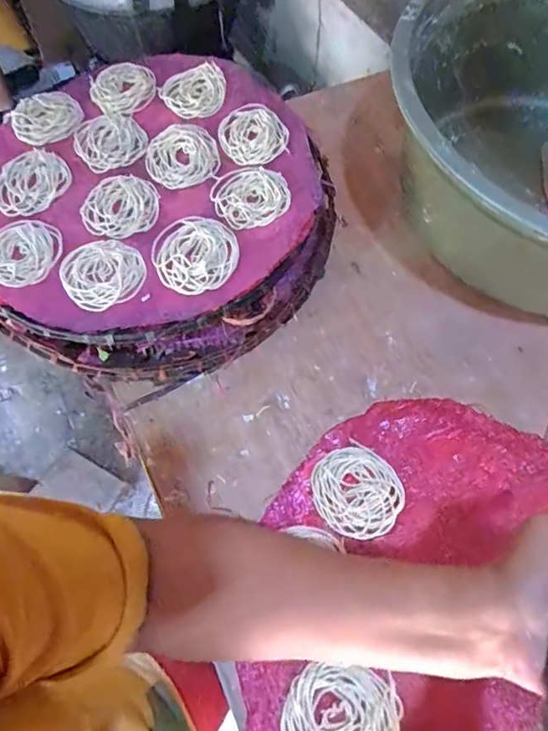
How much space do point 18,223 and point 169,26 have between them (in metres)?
1.031

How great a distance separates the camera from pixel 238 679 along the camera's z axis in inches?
16.20

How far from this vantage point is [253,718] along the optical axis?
0.401 meters

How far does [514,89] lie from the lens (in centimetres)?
63.8

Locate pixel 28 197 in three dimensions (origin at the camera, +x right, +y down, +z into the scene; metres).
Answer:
(-0.246, -0.169, 0.501)

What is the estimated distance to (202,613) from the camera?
1.063 feet

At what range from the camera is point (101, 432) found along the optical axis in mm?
1506

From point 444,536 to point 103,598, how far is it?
278 mm

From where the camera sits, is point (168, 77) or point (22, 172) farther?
point (168, 77)

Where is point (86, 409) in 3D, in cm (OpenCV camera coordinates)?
(-54.9, 12.7, 151.8)

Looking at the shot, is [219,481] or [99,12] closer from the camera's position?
[219,481]

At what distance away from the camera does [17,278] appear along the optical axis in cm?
45.3

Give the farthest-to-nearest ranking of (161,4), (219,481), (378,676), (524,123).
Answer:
(161,4), (524,123), (219,481), (378,676)

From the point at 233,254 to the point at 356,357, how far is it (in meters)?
0.163

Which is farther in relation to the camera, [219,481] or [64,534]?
[219,481]

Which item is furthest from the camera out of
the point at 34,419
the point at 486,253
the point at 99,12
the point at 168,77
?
the point at 34,419

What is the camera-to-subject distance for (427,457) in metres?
0.473

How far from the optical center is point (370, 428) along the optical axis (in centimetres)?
48.5

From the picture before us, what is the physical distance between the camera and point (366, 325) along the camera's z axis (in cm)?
53.8

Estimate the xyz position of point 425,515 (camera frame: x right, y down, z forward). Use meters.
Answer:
(0.131, 0.128, 0.451)

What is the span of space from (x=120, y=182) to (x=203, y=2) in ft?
3.202

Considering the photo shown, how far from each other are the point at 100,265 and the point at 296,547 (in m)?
0.296

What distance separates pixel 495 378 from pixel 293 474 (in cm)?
22.6
